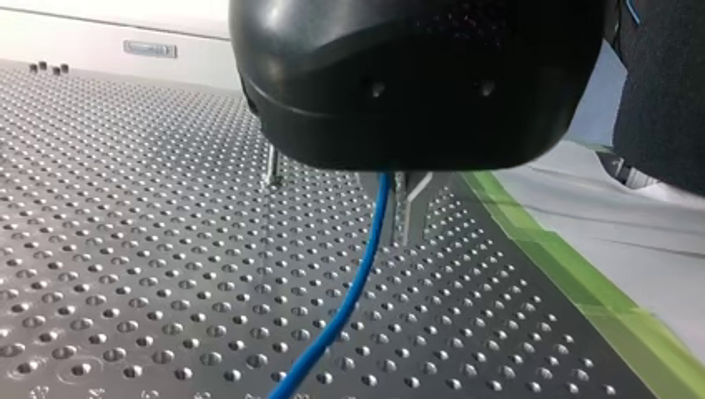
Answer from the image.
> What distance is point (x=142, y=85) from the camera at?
71.6 cm or so.
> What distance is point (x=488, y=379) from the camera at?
24.0 cm or so.
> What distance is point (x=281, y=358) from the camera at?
23.1 cm or so.
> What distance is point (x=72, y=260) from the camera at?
27.8 cm or so.
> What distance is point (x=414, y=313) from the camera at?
28.2 cm or so.
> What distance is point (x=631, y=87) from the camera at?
84.5 cm or so.
